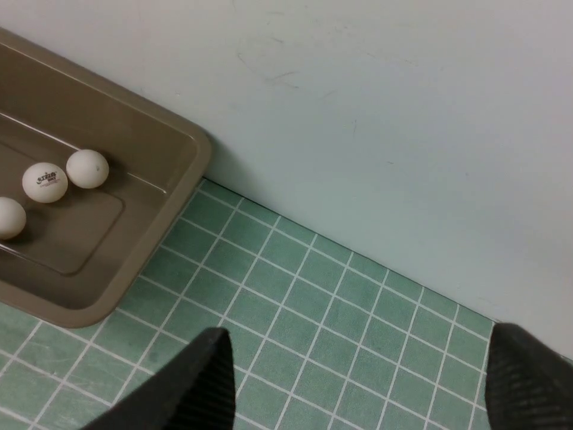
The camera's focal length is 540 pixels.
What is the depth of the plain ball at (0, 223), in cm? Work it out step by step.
Actual size ≈ 3.9 cm
Edges: (0, 197), (0, 239)
Apparent size = 239 - 197 = 42 px
Depth = focal length * actual size / apparent size = 540 * 3.9 / 42 = 50.1 cm
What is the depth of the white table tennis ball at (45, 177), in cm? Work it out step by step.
Actual size ≈ 3.9 cm
Edges: (45, 162), (45, 202)
Apparent size = 202 - 162 = 40 px
Depth = focal length * actual size / apparent size = 540 * 3.9 / 40 = 52.6 cm
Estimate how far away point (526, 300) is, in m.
0.604
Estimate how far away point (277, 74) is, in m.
0.463
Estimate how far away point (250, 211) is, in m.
0.625
